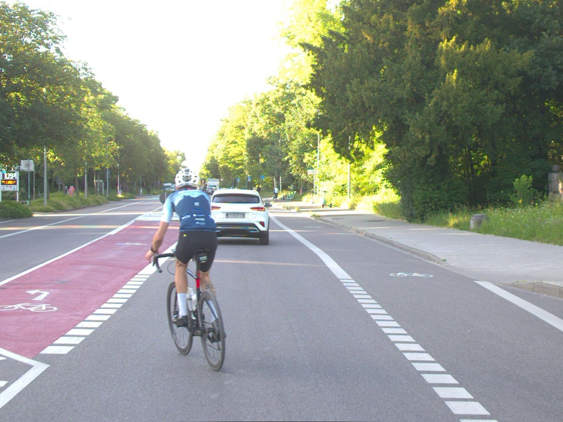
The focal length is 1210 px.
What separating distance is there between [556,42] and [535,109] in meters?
2.89

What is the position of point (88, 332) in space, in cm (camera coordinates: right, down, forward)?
(-203, 127, 1267)

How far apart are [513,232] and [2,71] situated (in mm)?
32911

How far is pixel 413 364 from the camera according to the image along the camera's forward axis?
1089 centimetres

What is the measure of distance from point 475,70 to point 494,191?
9.44m

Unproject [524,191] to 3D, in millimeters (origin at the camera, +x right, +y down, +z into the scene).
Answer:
(9559, -775, 47527)

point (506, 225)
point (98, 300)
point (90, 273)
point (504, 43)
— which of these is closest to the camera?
point (98, 300)

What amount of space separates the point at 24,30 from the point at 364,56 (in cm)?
2184

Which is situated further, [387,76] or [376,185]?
[376,185]

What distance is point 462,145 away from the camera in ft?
176

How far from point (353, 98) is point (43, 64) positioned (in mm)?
19301

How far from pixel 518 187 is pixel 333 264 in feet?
80.9

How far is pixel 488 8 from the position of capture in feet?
156

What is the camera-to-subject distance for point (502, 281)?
21.4 metres

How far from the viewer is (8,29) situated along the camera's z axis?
2358 inches

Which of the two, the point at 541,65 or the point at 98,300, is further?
the point at 541,65

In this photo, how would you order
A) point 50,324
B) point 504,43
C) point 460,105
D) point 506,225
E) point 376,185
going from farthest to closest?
point 376,185
point 504,43
point 460,105
point 506,225
point 50,324

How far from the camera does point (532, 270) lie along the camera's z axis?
2338cm

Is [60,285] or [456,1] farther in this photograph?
[456,1]

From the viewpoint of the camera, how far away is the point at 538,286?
1966 centimetres

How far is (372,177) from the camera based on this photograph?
7776 centimetres

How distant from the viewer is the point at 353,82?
46.4 metres

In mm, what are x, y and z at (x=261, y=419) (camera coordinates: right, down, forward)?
(-135, 1404, 8175)
